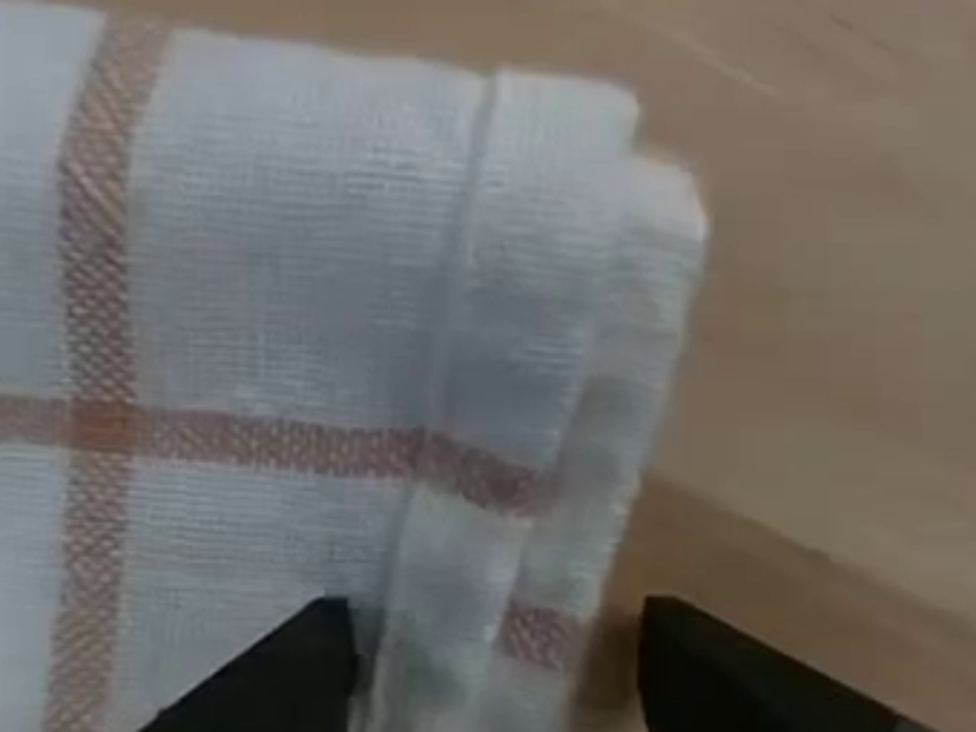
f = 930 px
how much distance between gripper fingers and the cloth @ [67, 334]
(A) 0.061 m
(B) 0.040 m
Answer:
A
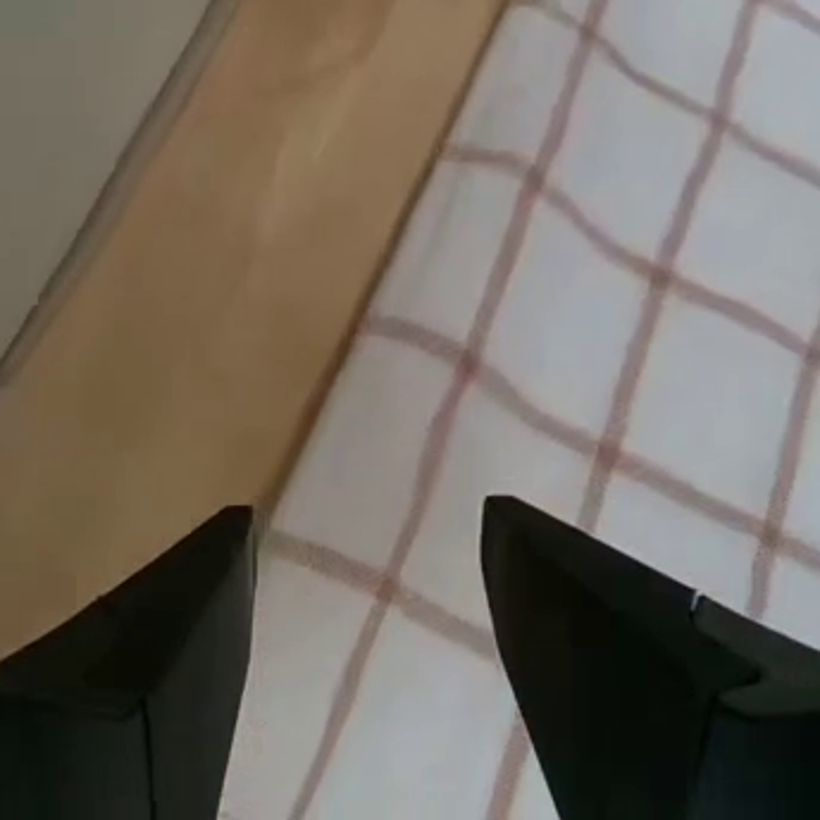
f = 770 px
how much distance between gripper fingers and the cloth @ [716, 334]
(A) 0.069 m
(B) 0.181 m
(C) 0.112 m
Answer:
B
